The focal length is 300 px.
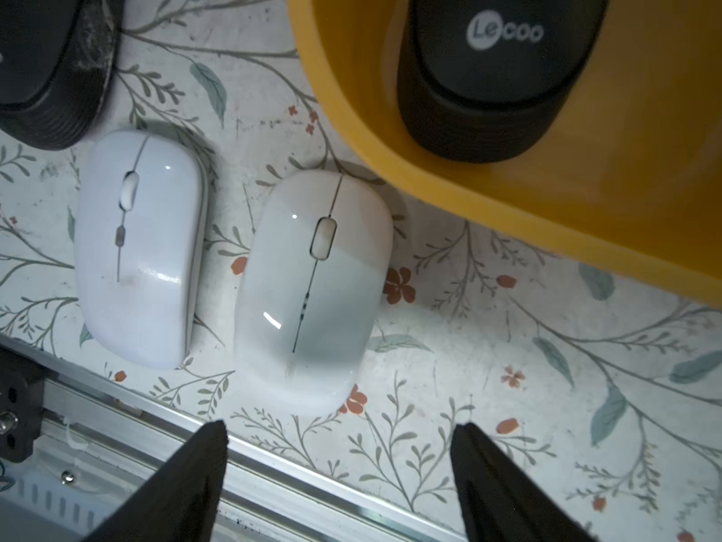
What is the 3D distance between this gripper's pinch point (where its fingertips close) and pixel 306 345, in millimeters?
40

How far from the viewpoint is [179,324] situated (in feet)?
0.469

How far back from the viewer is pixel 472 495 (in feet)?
0.287

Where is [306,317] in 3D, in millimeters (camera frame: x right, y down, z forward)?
(-23, 18, 124)

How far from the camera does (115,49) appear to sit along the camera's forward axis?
13.1 centimetres

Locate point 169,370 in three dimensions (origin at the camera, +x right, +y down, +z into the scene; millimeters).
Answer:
(-112, 54, 172)

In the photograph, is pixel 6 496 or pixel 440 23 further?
pixel 6 496

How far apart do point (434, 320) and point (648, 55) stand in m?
0.124

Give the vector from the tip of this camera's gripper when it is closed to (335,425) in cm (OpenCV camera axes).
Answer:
(-0.9, 3.1, 7.5)

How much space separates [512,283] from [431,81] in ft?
0.295

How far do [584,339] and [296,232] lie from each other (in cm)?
13.8

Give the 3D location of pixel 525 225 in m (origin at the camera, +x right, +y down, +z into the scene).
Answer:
(0.036, -0.010, 0.070)

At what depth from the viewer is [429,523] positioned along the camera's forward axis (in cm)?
18.2

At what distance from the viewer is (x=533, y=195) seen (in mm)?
131

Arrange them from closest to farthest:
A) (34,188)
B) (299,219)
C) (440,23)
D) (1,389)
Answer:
(440,23) → (299,219) → (34,188) → (1,389)

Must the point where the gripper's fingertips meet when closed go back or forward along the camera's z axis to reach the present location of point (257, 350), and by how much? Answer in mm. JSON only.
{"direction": "forward", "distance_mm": 33}

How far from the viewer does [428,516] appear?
0.592ft

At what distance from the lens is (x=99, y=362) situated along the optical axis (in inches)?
6.86

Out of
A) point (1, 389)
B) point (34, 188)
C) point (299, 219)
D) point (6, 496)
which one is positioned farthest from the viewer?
point (6, 496)

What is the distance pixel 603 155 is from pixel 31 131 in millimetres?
241

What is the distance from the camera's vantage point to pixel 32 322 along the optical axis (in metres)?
0.171

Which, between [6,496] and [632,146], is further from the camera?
[6,496]

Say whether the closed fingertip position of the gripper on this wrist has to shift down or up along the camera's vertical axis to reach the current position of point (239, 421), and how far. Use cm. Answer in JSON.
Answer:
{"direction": "down", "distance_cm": 3.4}

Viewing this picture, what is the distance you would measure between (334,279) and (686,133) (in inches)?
5.68

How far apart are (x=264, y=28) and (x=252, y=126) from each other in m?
0.037

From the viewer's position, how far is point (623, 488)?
0.165m

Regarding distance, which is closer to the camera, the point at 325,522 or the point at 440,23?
the point at 440,23
